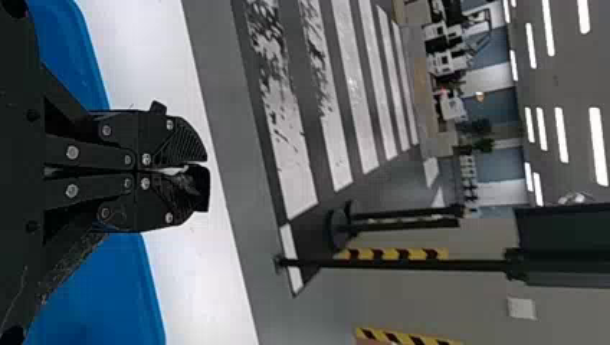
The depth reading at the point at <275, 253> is 5.8 ft.
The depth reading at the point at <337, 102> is 9.2 ft.
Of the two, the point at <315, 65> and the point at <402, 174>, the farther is the point at <402, 174>.
